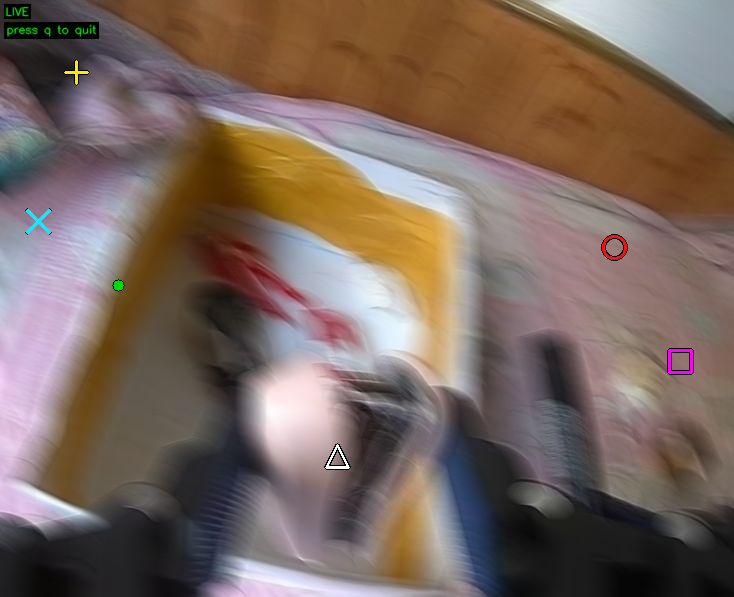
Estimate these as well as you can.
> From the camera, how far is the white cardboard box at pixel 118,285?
28.6 cm.
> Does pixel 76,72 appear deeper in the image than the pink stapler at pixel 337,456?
Yes.
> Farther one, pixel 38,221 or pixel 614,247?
Pixel 614,247.
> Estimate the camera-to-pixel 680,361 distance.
58.8 cm.
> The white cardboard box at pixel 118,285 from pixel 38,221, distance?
17.3 cm.
